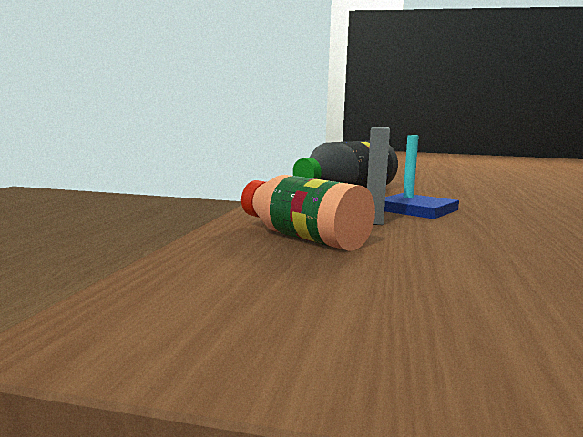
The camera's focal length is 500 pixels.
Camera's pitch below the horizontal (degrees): 12
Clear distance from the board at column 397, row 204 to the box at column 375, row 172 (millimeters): 27
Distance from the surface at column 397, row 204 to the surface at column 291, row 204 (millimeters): 169
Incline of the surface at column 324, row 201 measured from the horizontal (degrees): 58
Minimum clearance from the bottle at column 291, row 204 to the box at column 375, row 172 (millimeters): 55
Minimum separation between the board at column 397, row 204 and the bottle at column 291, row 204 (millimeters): 120
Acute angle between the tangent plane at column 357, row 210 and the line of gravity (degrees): 0
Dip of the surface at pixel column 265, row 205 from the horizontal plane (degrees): 85
